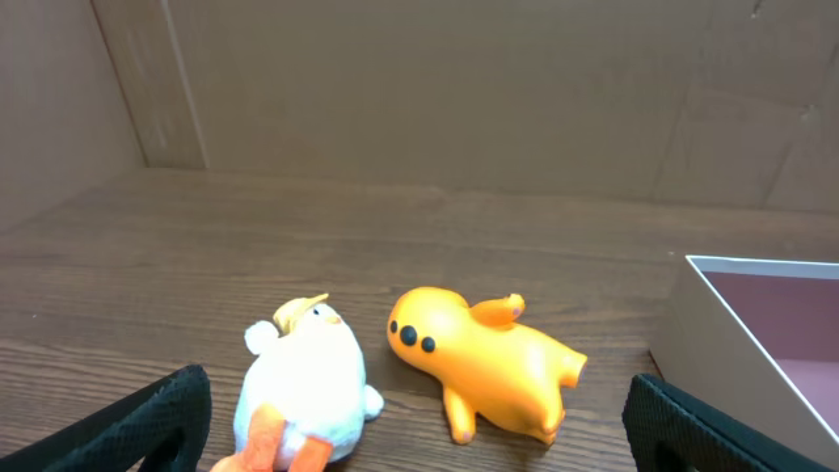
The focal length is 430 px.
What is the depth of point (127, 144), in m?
0.656
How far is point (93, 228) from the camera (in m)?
0.507
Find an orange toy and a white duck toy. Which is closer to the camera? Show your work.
Orange toy: pixel (500, 365), depth ≈ 26.0 cm
White duck toy: pixel (304, 378), depth ≈ 23.4 cm
Depths: 23.4 < 26.0
Answer: white duck toy
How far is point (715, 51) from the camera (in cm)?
49.1
